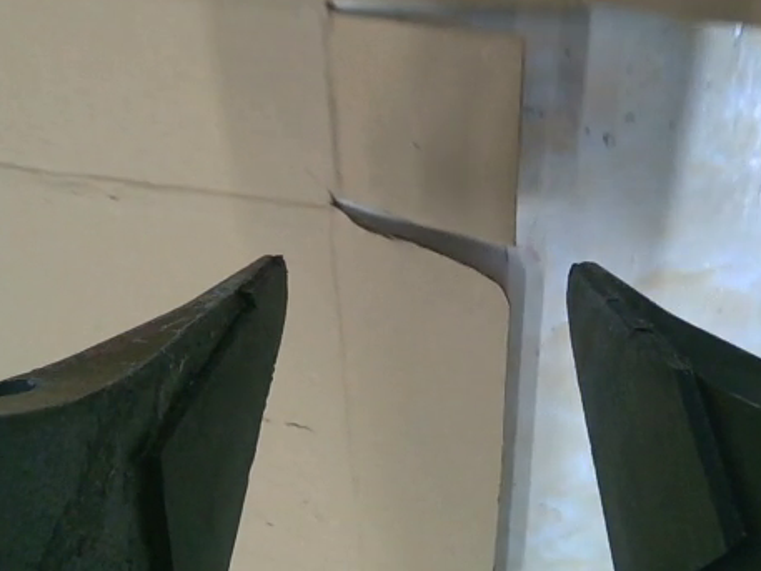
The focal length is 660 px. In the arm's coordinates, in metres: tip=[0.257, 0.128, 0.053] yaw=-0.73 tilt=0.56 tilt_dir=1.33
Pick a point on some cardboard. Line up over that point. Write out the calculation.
Cardboard: pixel (427, 97)
Going straight down, the gripper lands at: (464, 209)
Error right in the image ≈ -0.010 m
Error up in the image ≈ 0.032 m
Image right, in the arm's axes = (cos(yaw), sin(yaw)) = (cos(-0.73), sin(-0.73)) = (0.745, -0.667)
Image up, in the arm's axes = (-sin(yaw), cos(yaw)) = (0.667, 0.745)
Move = error right × image right + error up × image up = -0.010 × (0.745, -0.667) + 0.032 × (0.667, 0.745) = (0.014, 0.031) m
Goal = tip + move = (0.257, 0.128) + (0.014, 0.031) = (0.271, 0.159) m
Distance to move = √(0.014² + 0.031²) = 0.034 m
Already lined up (within 0.02 m)? 0.034 ≥ 0.02, so no
